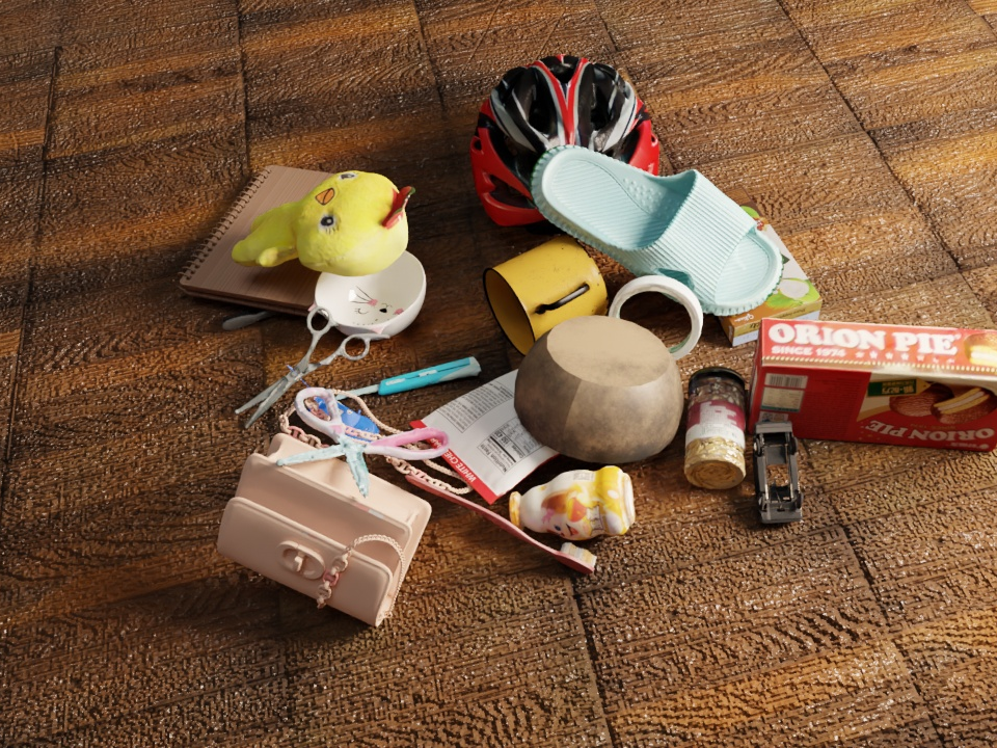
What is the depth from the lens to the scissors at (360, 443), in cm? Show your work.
Edges: (296, 395), (447, 450)
Real span across the line of sight ≈ 14.1 cm
Span in pixels = sqrt((447 - 296)^2 + (450 - 395)^2) = 161 px
Focal length ≈ 950 px
Depth = focal length * real span / span in pixels = 950 * 14.1 / 161 = 83.2 cm
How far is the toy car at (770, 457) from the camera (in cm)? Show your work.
Edges: (774, 421), (780, 523)
Real span across the line of sight ≈ 9.3 cm
Span in pixels = sqrt((780 - 774)^2 + (523 - 421)^2) = 102 px
Depth = focal length * real span / span in pixels = 950 * 9.3 / 102 = 86.6 cm
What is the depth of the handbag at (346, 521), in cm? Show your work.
Edges: (366, 418), (295, 591)
Real span across the line of sight ≈ 16.8 cm
Span in pixels = sqrt((366 - 295)^2 + (591 - 418)^2) = 187 px
Depth = focal length * real span / span in pixels = 950 * 16.8 / 187 = 85.3 cm
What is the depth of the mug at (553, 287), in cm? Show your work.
Edges: (495, 317), (597, 266)
Real span across the line of sight ≈ 11.6 cm
Span in pixels = sqrt((597 - 495)^2 + (317 - 266)^2) = 114 px
Depth = focal length * real span / span in pixels = 950 * 11.6 / 114 = 96.7 cm
